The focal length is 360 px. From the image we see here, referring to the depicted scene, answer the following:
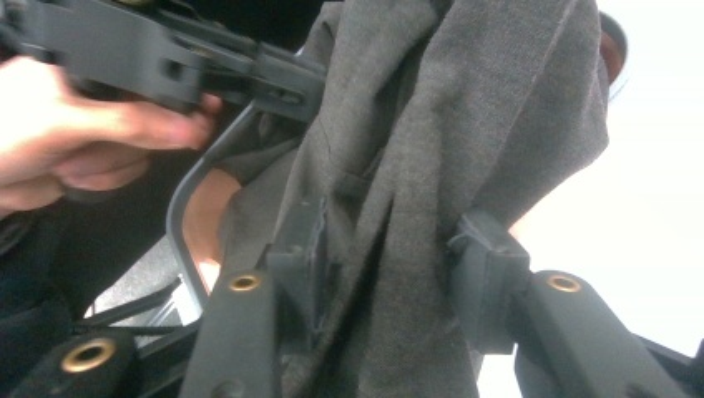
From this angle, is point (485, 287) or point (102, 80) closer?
point (485, 287)

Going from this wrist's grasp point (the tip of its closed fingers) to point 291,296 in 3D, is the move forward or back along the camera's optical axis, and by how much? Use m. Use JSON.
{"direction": "back", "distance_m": 0.039}

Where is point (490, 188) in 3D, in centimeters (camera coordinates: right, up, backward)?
(4.1, 0.4, -10.6)

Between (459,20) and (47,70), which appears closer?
(459,20)

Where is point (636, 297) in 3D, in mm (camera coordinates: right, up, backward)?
(157, -54, -197)

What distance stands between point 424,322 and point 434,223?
0.091 feet

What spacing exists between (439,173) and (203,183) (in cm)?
23.5

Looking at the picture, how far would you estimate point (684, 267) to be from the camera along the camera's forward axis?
0.631ft

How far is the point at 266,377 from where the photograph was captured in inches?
1.93

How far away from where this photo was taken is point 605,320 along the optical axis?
61 millimetres

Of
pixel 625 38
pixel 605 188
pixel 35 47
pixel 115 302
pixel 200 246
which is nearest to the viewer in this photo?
pixel 35 47

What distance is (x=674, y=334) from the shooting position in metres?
0.18

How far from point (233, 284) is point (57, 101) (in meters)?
0.14

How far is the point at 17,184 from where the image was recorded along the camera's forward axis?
16.5 centimetres

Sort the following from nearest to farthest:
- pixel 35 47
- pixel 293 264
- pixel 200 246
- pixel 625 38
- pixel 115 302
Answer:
pixel 293 264, pixel 35 47, pixel 625 38, pixel 200 246, pixel 115 302

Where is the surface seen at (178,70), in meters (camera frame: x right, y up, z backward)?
(-0.071, 0.054, -0.148)

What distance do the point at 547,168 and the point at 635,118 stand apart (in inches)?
6.82

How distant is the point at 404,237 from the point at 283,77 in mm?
113

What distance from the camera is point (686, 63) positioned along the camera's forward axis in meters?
0.23

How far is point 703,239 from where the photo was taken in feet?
0.63

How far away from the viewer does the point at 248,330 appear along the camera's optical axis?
0.189 feet

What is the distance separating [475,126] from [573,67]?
30mm

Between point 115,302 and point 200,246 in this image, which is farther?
point 115,302

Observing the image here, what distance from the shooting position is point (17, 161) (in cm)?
15.2

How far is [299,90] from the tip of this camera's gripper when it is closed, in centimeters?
9.5

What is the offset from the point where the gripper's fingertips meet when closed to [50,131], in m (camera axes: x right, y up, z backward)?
(-0.134, 0.037, -0.036)

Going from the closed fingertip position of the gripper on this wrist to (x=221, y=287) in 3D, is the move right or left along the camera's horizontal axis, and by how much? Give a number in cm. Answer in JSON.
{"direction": "left", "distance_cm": 3.4}
